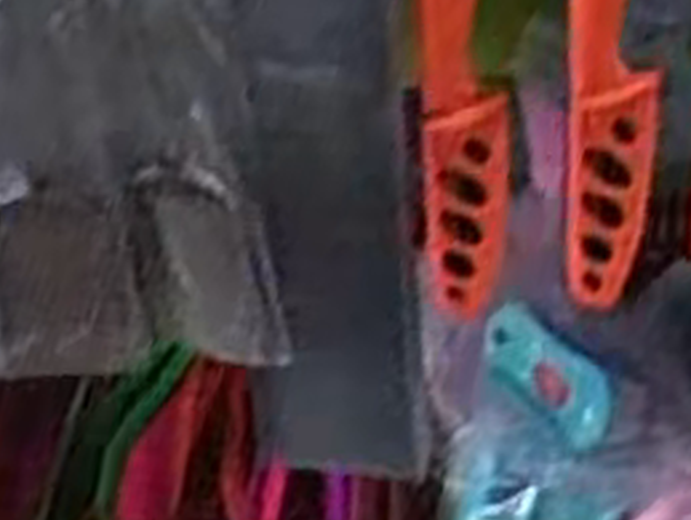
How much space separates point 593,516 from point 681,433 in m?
0.065

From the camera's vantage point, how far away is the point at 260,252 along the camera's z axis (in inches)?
27.34

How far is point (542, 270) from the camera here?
100.0 centimetres

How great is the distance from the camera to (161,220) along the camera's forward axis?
0.687 meters

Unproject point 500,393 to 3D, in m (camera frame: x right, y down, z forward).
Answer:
(0.086, 0.074, 0.917)

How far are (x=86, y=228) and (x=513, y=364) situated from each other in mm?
312

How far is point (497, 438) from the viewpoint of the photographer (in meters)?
0.910

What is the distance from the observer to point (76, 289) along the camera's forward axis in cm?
70.5

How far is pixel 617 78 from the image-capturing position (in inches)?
24.46

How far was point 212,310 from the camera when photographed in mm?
716

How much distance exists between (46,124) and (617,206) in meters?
0.228

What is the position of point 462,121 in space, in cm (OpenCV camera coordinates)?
(4.5, -5.3, 62.6)

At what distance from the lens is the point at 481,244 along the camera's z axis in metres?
0.671

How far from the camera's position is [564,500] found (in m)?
0.894

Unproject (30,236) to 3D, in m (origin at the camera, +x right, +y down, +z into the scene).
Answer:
(-0.131, -0.010, 0.692)
